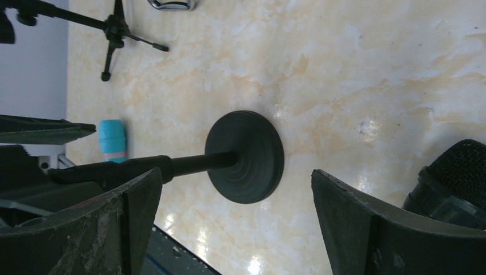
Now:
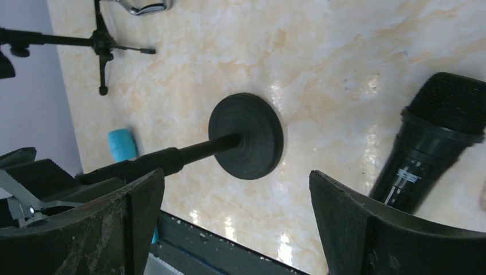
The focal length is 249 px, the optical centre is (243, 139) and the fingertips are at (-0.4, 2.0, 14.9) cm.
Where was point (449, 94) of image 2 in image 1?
[480, 166]
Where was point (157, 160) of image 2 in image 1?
[146, 166]
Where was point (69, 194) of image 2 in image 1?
[32, 195]
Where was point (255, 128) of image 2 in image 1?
[256, 151]
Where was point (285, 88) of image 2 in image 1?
[296, 117]
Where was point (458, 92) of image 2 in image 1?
out of view
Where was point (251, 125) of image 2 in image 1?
[253, 146]
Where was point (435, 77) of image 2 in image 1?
[464, 143]
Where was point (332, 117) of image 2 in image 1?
[340, 158]
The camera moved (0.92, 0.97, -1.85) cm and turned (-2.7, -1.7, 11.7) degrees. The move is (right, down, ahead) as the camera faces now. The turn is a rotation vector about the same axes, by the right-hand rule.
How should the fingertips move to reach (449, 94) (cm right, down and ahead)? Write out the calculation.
Match in image 1: (480, 166)
Lens distortion: small
Without the rotation = (480, 166) rotated by (2.7, 1.7, -11.7) degrees = (494, 104)
Shift in x = 494 - 449 = 45 px
Pixels from centre = 494 - 243 = 251 px
Depth = (focal length × move right - pixels from centre × move ahead) / shift = (249 × 0.92 - 251 × (-1.85)) / 45 = (229.08 - (-464.35)) / 45 = 693.43 / 45 = 15.4 cm
Right of the camera ≈ 13.0 cm
Down from the camera ≈ -2.8 cm
Offset = (right, down, depth) - fingertips = (13.0, -2.8, 15.4) - (-0.4, 2.0, 14.9) = (13.4, -4.8, 0.5) cm
Is that point where the fingertips would close? no
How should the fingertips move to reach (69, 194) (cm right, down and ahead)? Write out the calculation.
Match in image 1: (32, 195)
Lens distortion: small
Without the rotation = (32, 195) rotated by (2.7, 1.7, -11.7) degrees = (61, 221)
Shift in y = 221 - 194 = 27 px
Pixels from centre = 221 - 139 = 82 px
Depth = (focal length × move down - pixels from centre × move ahead) / shift = (249 × 0.97 - 82 × (-1.85)) / 27 = (241.53 - (-151.7)) / 27 = 393.23 / 27 = 14.6 cm
Right of the camera = (x - centre x) × depth / focal length = (69 - 243) × 14.6 / 249 = -10.2 cm
Down from the camera = (y - centre y) × depth / focal length = (194 - 139) × 14.6 / 249 = 3.2 cm
Offset = (right, down, depth) - fingertips = (-10.2, 3.2, 14.6) - (-0.4, 2.0, 14.9) = (-9.8, 1.2, -0.3) cm
Is that point where the fingertips would close? no
